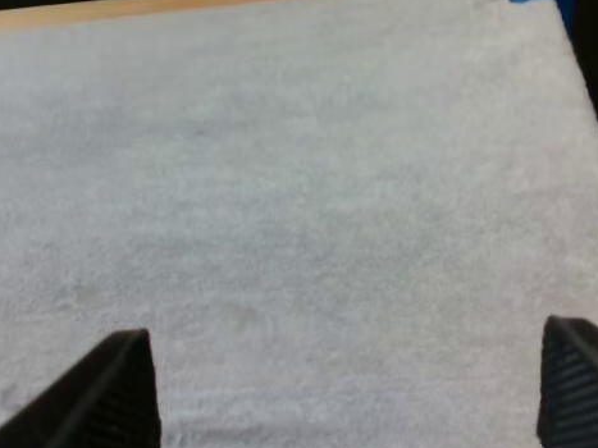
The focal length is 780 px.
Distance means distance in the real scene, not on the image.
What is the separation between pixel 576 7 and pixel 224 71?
52.6cm

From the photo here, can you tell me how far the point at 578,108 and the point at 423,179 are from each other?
0.427ft

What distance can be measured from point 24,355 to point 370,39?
37.6 centimetres

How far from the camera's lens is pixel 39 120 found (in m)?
0.65

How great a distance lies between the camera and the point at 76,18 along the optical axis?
2.486 ft

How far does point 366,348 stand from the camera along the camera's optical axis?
1.456 ft

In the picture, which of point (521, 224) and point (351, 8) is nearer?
point (521, 224)

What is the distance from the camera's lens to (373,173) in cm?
54.6

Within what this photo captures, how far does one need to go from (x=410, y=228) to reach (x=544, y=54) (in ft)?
0.69

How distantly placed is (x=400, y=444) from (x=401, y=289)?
0.332 ft

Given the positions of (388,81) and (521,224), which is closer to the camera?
(521,224)

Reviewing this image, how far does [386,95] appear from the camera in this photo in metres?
0.60

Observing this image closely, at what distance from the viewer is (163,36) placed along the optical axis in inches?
28.07

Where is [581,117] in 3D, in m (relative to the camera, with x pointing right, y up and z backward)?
(0.201, 0.076, -0.554)

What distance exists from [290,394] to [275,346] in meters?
0.03

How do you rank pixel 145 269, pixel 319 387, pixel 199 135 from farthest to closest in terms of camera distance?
1. pixel 199 135
2. pixel 145 269
3. pixel 319 387

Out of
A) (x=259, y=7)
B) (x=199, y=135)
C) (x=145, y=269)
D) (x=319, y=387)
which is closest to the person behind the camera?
(x=319, y=387)

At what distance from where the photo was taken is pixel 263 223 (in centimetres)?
52.7

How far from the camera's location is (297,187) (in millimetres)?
546

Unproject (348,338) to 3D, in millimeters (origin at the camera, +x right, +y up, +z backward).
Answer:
(29, -66, -450)

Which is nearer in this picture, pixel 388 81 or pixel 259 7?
pixel 388 81

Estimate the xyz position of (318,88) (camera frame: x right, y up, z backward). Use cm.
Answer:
(1.5, 10.9, -62.4)

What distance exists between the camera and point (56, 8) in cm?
77.7
